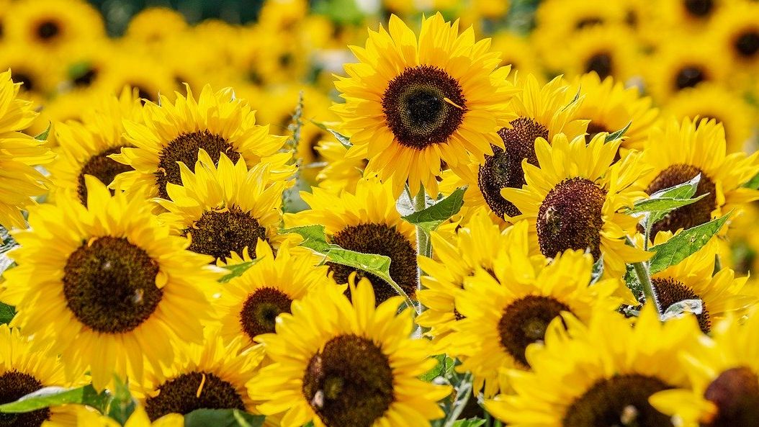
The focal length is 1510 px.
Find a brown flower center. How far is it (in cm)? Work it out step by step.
Position in the image: (111, 285)
Edges: (70, 255), (150, 315)
Size in the image = √((150 - 70)² + (315 - 255)²) = 100 px
Physical size ≈ 7.5 cm
Depth = focal length · physical size / size in the image = 1510 · 7.5 / 100 = 113.2 cm
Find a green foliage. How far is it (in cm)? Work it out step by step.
Position in the image: (684, 244)
Edges: (649, 266), (729, 214)
Size in the image = √((729 - 649)² + (266 - 214)²) = 95 px
Physical size ≈ 7.7 cm
Depth = focal length · physical size / size in the image = 1510 · 7.7 / 95 = 122.4 cm
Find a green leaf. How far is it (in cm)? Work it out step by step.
Position in the image: (662, 204)
Edges: (627, 211), (707, 195)
Size in the image = √((707 - 627)² + (211 - 195)²) = 82 px
Physical size ≈ 6.3 cm
Depth = focal length · physical size / size in the image = 1510 · 6.3 / 82 = 116.0 cm
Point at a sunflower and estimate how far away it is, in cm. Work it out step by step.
Position in the image: (423, 101)
Edges: (348, 152), (497, 53)
Size in the image = √((497 - 348)² + (152 - 53)²) = 179 px
Physical size ≈ 15.0 cm
Depth = focal length · physical size / size in the image = 1510 · 15.0 / 179 = 126.5 cm
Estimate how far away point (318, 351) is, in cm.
110.7
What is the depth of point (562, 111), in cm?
130.1
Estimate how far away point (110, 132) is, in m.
1.574
